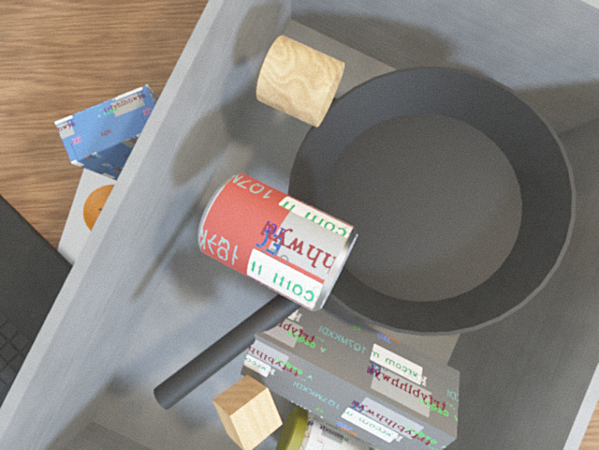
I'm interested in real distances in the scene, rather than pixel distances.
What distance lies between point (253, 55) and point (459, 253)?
306 millimetres

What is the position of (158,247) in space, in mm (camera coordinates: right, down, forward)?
(-154, 24, 433)

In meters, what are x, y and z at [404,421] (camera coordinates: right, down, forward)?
(0.088, 0.164, 0.331)

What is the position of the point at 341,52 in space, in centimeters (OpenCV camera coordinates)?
(5.6, -23.1, 53.4)

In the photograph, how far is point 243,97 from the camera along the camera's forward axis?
1.597 feet

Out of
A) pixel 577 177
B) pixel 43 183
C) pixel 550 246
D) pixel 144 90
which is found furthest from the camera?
pixel 43 183

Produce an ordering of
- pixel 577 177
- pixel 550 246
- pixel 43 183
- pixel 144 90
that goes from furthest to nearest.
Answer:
pixel 43 183 → pixel 577 177 → pixel 144 90 → pixel 550 246

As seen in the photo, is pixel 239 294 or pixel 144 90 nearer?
pixel 144 90

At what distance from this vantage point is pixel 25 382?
11.32 inches

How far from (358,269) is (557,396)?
19.1 centimetres

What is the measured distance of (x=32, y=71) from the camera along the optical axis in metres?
0.521

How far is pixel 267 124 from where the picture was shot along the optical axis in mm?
525

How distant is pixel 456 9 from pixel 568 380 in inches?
13.71

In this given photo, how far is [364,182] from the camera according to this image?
1.306 feet

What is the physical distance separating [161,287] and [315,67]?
338 mm

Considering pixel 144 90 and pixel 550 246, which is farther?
pixel 144 90

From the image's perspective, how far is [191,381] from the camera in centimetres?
33.4

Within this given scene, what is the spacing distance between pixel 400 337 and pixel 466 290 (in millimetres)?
176

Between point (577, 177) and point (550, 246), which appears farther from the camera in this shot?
point (577, 177)

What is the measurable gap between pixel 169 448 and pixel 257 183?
15.13 inches

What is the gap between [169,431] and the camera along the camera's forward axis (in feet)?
1.633

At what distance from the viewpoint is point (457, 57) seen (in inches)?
17.90

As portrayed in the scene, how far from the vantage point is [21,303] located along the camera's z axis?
0.492 metres
